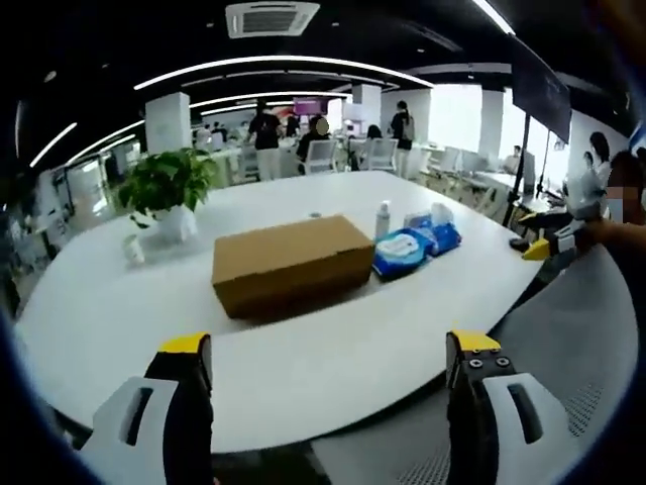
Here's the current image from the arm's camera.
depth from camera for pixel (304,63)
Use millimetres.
About 3904 mm.

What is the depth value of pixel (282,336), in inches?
About 12.6 in.

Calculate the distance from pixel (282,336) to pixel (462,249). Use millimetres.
About 540 mm.

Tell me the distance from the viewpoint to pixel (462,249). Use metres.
About 0.547 m.

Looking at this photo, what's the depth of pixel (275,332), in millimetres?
About 327 mm.

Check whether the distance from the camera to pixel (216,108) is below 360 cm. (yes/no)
No.

